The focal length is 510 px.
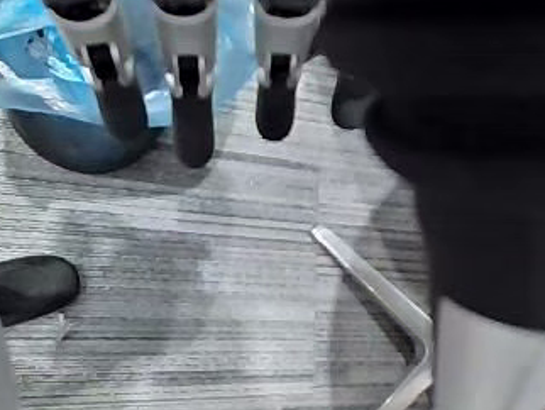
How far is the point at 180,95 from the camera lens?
14.6cm

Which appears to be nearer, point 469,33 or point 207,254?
point 469,33

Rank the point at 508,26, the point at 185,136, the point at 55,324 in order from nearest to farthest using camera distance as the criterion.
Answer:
the point at 508,26 < the point at 185,136 < the point at 55,324

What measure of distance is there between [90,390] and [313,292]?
11.50 inches

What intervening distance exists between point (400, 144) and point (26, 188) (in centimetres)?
54.5

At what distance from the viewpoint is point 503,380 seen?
0.204 ft

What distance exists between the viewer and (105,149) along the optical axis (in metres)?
0.542

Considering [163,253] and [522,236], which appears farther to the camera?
[163,253]

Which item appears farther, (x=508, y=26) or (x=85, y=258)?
(x=85, y=258)

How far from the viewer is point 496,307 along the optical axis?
0.063 m

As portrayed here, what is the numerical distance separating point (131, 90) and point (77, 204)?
1.443 ft

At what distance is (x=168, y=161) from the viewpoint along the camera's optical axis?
604 mm

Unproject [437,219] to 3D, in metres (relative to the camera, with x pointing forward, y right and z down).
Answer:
(0.064, 0.020, 0.002)

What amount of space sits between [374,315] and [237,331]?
19.5 cm

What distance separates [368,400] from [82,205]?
43.4 cm

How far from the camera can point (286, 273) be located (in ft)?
2.107

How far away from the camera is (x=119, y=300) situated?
553mm

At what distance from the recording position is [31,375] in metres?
0.504

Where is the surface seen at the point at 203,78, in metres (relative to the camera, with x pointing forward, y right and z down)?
(0.143, -0.019, -0.035)

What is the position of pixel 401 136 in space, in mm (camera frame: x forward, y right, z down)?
(62, 15, -8)

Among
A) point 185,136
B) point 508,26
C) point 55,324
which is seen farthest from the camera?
point 55,324

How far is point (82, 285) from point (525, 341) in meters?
0.539

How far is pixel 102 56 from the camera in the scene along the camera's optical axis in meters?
0.133
